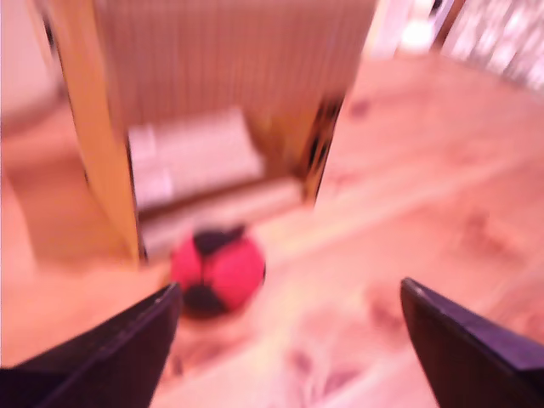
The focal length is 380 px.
Say whether point column 166, row 82 is located less than 9 cm from the camera that shot this.
(1) No
(2) Yes
1
Give the range difference of point column 525, row 107 relative to the footbag at column 216, row 273.
(1) 32.1 cm
(2) 55.9 cm
1
How do point column 279, row 341 and point column 59, row 383 compare, which is closer to the camera?
(1) point column 279, row 341
(2) point column 59, row 383
2
Along the viewing direction, how far away is point column 196, row 351?
(1) 38.3 cm
(2) 21.9 cm
2
quick check: point column 443, row 164 or point column 438, row 24 closer to cam?
(1) point column 443, row 164
(2) point column 438, row 24
1
I need the actual distance from the footbag at column 216, row 273 to point column 59, row 383, not the on-screen one.
(1) 30.0 cm
(2) 14.1 cm
2
